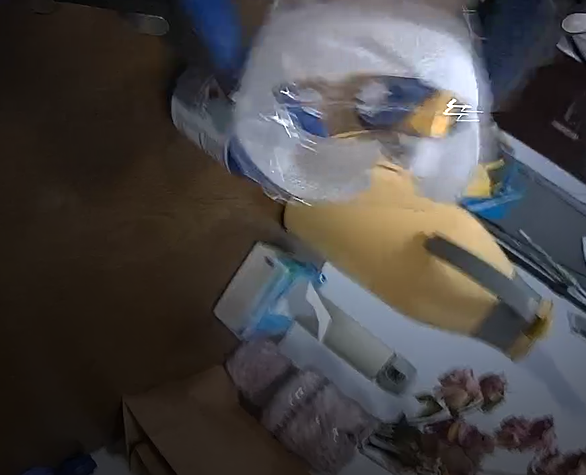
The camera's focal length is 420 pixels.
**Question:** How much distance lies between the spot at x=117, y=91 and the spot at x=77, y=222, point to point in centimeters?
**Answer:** 9.1 cm.

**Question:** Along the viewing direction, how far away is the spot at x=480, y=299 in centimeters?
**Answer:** 37.2 cm.

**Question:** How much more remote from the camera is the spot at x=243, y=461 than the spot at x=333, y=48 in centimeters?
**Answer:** 38.2 cm.

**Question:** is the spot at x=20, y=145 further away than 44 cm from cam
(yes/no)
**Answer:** No.

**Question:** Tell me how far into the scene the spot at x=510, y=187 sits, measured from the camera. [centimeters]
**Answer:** 244.1 cm.

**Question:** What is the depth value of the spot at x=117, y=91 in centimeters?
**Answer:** 21.6 cm.

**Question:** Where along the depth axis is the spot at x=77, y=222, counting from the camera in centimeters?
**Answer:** 25.1 cm.

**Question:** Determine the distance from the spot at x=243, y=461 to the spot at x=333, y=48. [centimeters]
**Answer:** 51.1 cm.

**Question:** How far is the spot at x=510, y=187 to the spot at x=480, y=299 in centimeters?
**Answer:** 244.2 cm.

